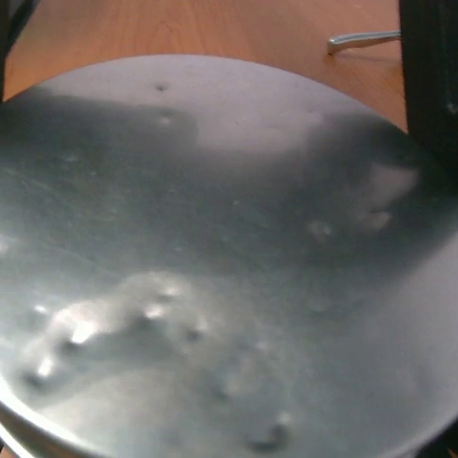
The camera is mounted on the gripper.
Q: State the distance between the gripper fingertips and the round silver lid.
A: 2.1 in
